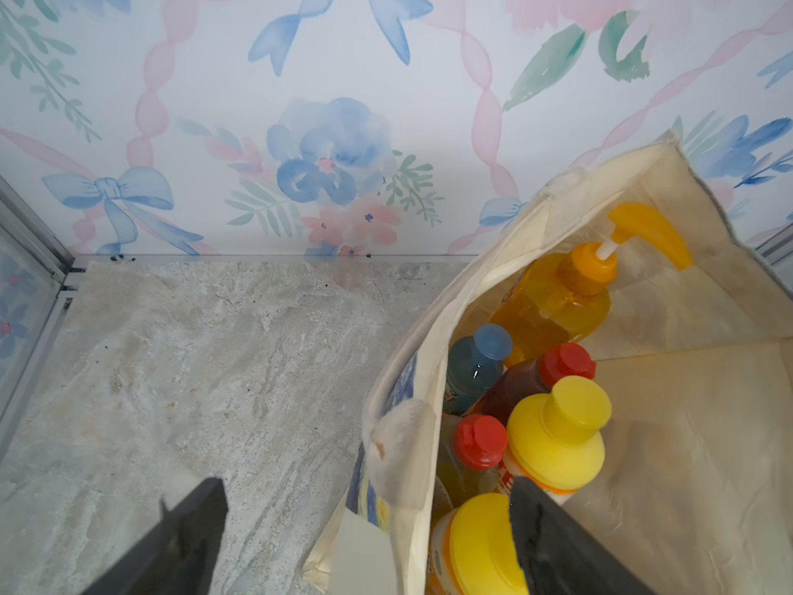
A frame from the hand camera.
Counting only the direction the gripper points, the big orange bottle at pixel [554, 309] is ahead of the jaw tips by 7 inches.
The distance from the fingertips to the small blue bottle at pixel [477, 355] is 8 inches.
Aligning the TCP with the big orange bottle at pixel [554, 309] requires a shift to the right.
